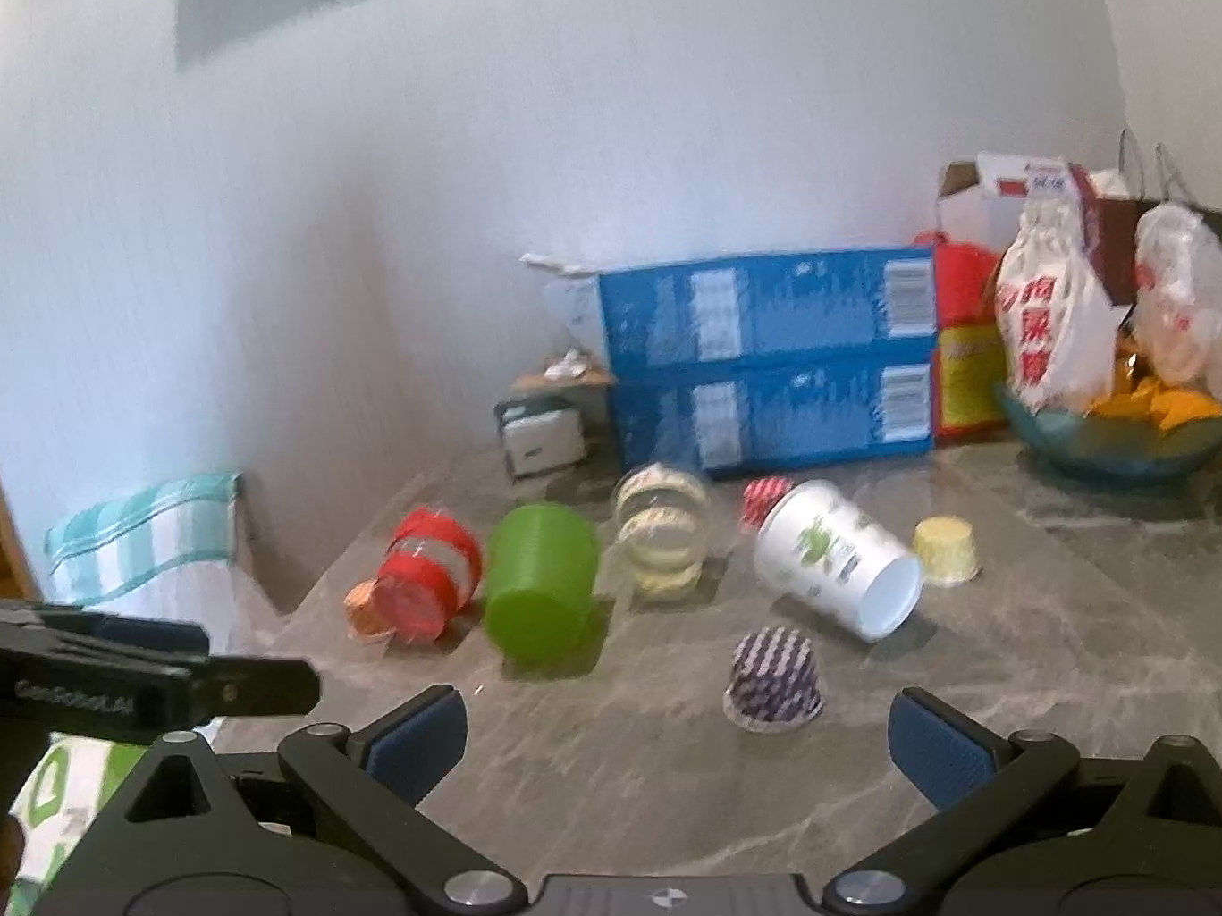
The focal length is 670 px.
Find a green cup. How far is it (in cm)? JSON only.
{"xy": [538, 581], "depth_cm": 34.8}
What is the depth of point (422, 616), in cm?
39.0
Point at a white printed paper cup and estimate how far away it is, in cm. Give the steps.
Position in the image: (836, 556)
Edges: (771, 511), (904, 622)
Span in pixels = √((904 - 771)² + (622 - 511)²) = 173 px
Physical span ≈ 9.4 cm
Distance from the camera = focal length · physical span / span in pixels = 670 · 9.4 / 173 = 36.4 cm
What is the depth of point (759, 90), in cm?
67.7
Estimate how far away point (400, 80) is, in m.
0.62
